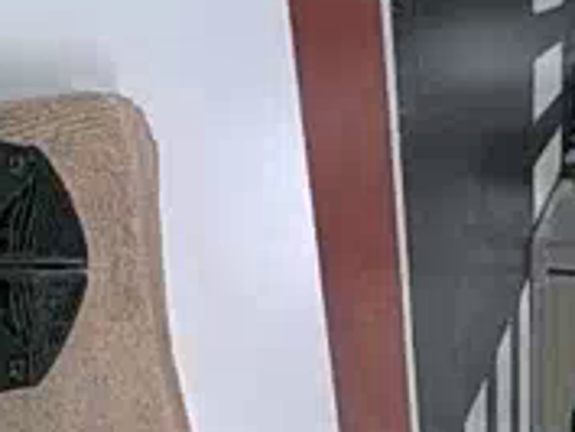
How much distance separates the camera from the spot at pixel 414,212? Round it. Answer in a sentence.
The depth is 348 cm.
Determine whether the spot at pixel 248,306 is positioned farther from the camera than the spot at pixel 355,306. (yes/no)
No
How far away does the spot at pixel 186,128 sit from the point where this was shot? Round it. Tell me briefly.
Roughly 33 cm from the viewpoint.
Which one is closer to the lens, the spot at pixel 453,306 or the spot at pixel 537,258, in this image? Answer in a sentence.
It looks like the spot at pixel 453,306 is nearer.
I need to know if the spot at pixel 482,287 is closer than 260 cm to the camera. (yes/no)
No
Can you measure the spot at pixel 537,258 to the spot at pixel 414,212? Round it. Tell me briefly.
Just about 346 cm.
How far apart are the spot at pixel 248,306 and the spot at pixel 482,287 in real space, point to point? Round it. Answer in a sentence.
I get 460 cm.
